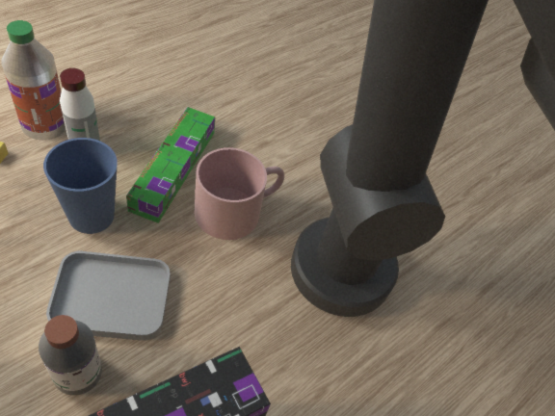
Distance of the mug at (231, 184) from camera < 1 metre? Yep
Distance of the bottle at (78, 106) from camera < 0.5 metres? Nope
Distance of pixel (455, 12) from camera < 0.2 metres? Nope
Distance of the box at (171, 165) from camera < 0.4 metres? Nope
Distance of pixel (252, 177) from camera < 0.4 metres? Nope
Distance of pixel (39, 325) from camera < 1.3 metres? Yep
